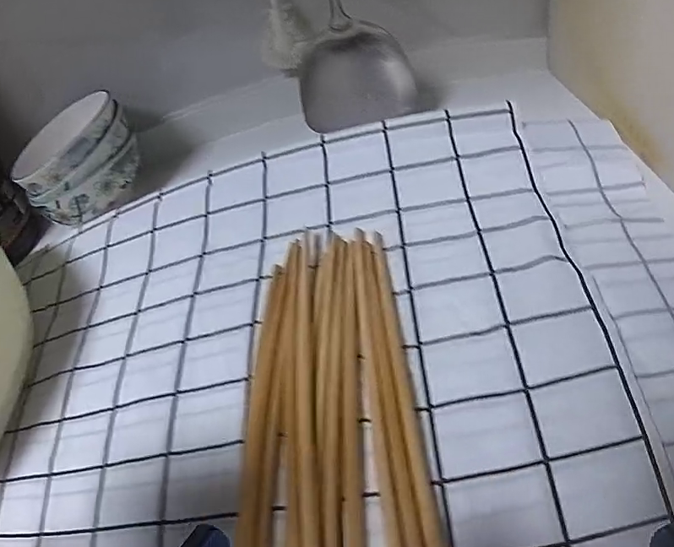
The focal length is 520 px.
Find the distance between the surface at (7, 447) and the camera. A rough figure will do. 12 in
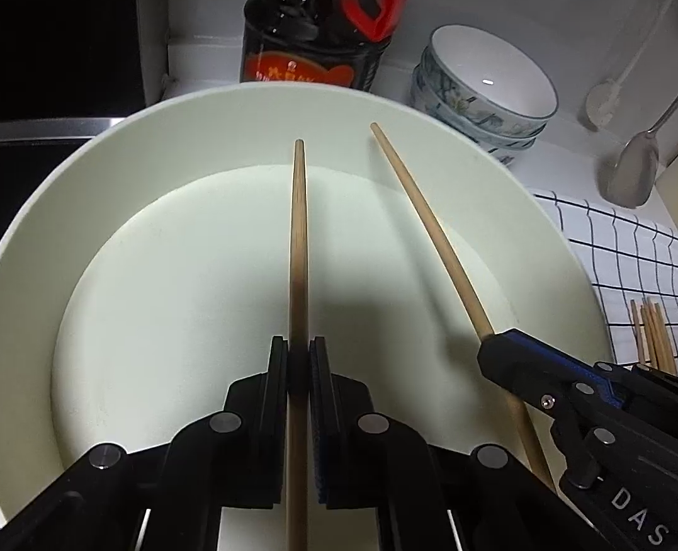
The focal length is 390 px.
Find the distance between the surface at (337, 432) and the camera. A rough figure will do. 3 in
